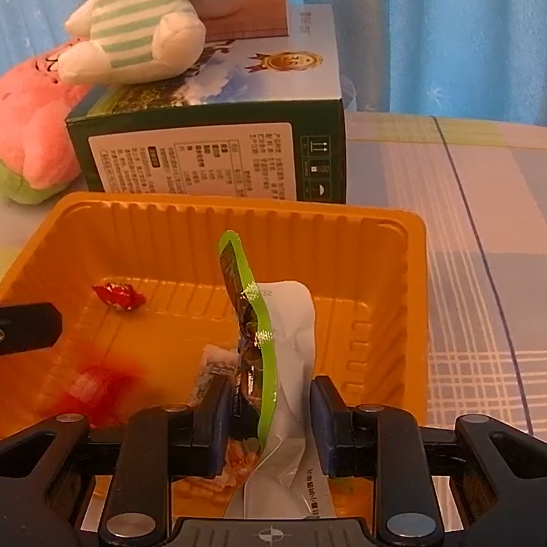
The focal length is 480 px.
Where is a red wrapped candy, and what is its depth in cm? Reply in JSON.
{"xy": [119, 296], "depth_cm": 32.9}
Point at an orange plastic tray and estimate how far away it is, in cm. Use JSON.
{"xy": [156, 239], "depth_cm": 34.3}
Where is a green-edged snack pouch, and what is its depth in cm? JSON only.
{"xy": [265, 342], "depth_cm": 13.1}
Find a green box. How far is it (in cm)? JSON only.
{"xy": [214, 150], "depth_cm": 32.4}
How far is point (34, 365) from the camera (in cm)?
29.7
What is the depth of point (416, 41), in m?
0.551
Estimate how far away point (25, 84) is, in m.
0.399
